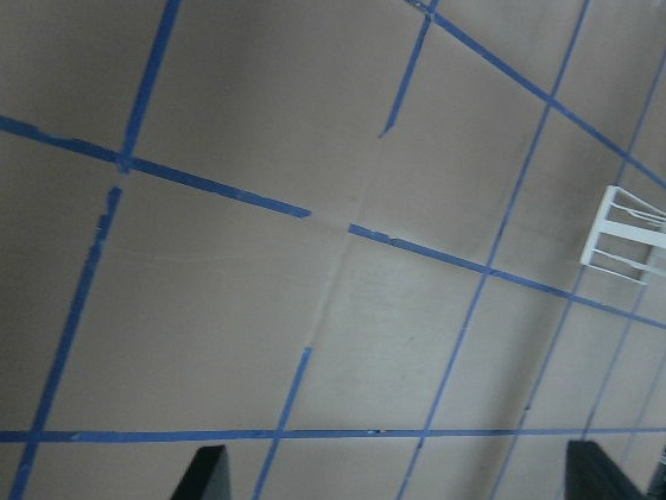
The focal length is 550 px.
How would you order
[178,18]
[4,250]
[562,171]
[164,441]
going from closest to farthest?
[4,250]
[178,18]
[164,441]
[562,171]

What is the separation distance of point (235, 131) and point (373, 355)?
1.053 feet

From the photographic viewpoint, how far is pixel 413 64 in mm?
581

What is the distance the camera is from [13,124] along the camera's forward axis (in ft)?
1.29

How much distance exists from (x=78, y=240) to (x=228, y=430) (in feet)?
0.82

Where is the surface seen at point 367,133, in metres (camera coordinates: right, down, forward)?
(0.036, -0.120, 0.569)

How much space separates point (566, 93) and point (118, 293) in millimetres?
630

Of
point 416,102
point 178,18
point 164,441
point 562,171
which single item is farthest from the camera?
point 562,171

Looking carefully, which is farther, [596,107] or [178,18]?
[596,107]

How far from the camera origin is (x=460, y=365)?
772 mm

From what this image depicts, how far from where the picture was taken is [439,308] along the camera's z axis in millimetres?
711

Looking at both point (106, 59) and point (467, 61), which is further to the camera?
point (467, 61)

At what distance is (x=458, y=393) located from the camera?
0.79 meters

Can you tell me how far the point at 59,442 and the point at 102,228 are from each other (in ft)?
0.61

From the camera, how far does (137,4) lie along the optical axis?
41.7 centimetres

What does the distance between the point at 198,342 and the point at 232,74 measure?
0.801 ft

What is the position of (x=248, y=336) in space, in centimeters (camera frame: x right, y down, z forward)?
(-8.4, 8.7, 55.1)

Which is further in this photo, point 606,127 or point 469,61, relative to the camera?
point 606,127

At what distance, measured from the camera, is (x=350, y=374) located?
25.54 inches

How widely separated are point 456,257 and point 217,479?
601 millimetres

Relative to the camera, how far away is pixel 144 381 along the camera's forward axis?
499 mm

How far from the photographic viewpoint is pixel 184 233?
1.588ft

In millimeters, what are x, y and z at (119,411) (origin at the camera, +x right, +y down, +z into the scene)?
(-189, 143, 492)
